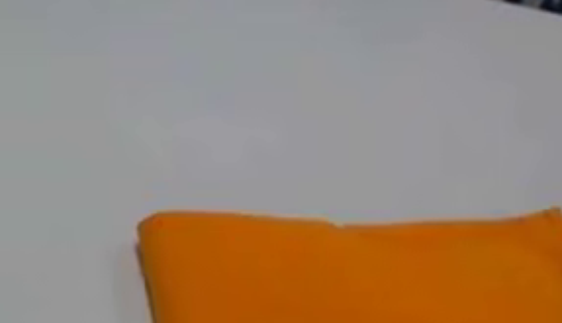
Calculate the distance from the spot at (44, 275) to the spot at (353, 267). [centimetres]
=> Approx. 14.4 cm.
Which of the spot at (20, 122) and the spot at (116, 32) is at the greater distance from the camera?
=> The spot at (116, 32).
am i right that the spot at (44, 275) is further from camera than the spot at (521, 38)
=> No.
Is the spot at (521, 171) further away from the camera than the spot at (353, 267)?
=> Yes.
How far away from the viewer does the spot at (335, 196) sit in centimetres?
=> Approx. 37.0 cm.
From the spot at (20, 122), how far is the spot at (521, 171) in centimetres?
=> Approx. 33.5 cm.
